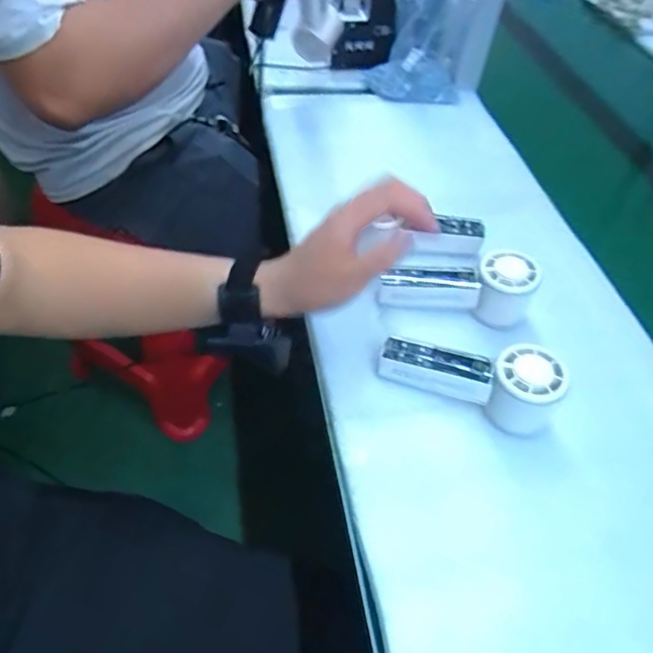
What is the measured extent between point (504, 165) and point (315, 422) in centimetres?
73.0

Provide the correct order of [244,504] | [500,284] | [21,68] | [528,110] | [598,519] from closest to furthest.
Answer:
[598,519] → [500,284] → [21,68] → [528,110] → [244,504]

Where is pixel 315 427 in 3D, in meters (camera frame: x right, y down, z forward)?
(-0.026, 0.234, 1.242)

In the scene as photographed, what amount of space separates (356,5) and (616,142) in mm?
451

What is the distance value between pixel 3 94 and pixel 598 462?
815 millimetres

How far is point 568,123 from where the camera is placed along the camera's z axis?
906 millimetres

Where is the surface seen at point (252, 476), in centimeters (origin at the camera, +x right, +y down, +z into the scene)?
(-17.0, 34.6, 123.1)

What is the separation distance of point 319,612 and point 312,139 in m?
0.747

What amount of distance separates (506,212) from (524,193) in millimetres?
39

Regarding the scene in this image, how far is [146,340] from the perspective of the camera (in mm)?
1121

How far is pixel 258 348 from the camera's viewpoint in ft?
1.523

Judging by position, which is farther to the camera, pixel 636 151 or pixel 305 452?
pixel 305 452

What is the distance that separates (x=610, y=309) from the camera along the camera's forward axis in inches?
21.93

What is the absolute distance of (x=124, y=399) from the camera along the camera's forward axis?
1.246 metres

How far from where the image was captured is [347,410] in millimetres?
465

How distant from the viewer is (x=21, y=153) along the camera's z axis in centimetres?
76.5

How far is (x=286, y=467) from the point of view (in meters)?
1.231

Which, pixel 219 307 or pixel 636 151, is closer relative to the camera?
pixel 219 307

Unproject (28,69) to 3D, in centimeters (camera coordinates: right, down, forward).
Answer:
(-31.8, -27.4, 56.6)

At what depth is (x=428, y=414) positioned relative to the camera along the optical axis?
1.550 ft

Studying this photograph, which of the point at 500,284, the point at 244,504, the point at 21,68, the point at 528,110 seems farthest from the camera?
the point at 244,504

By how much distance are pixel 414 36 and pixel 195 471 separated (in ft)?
3.218

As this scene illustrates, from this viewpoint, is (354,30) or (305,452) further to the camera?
(305,452)
